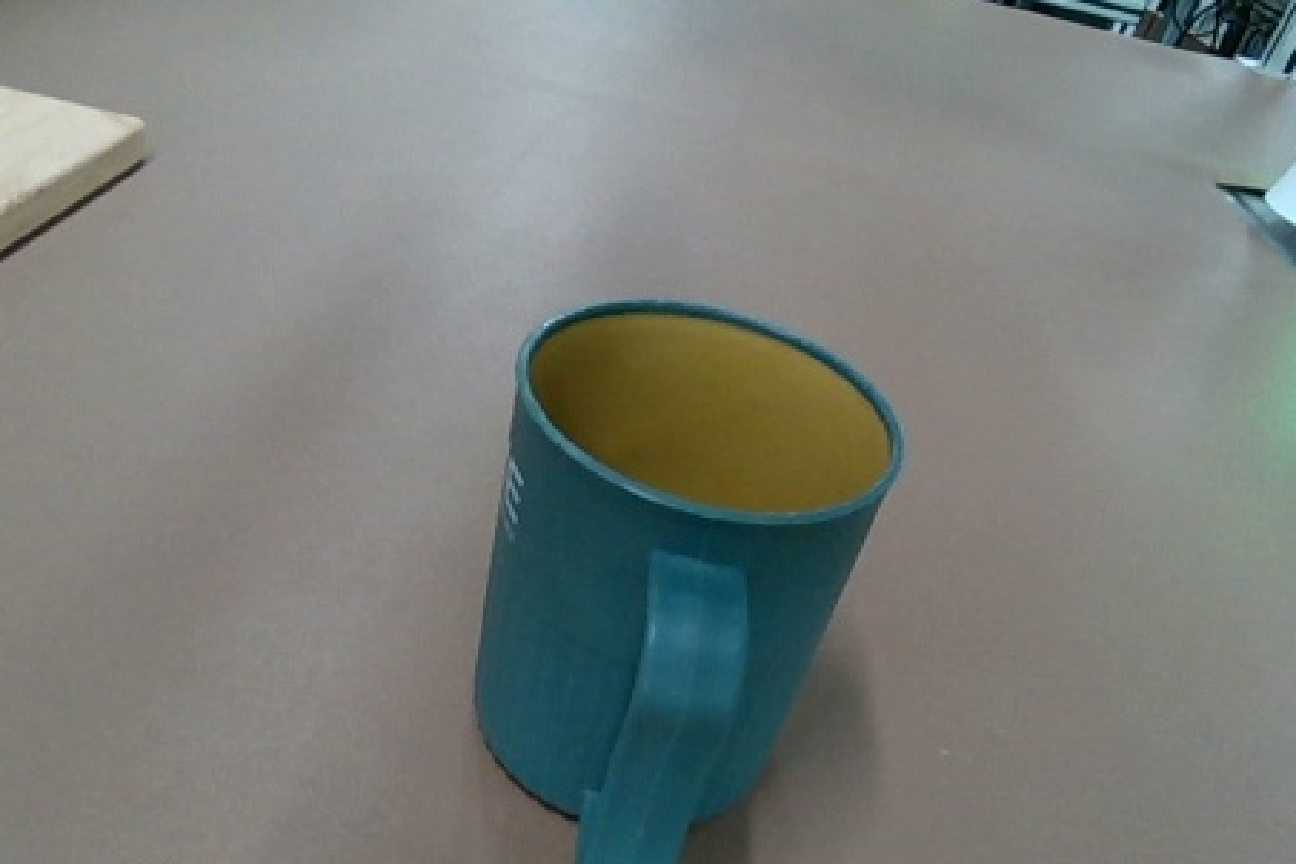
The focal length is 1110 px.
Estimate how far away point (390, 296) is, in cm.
43.3
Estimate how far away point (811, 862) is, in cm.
25.1
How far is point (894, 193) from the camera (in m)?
0.650
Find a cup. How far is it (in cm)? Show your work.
Location: (705, 464)
Endpoints: (534, 794), (752, 318)
Size in the image = sqrt((752 - 534)^2 + (794 - 318)^2) = 524 px
True size ≈ 11.9 cm
Depth = focal length * true size / size in the image = 1110 * 11.9 / 524 = 25.2 cm
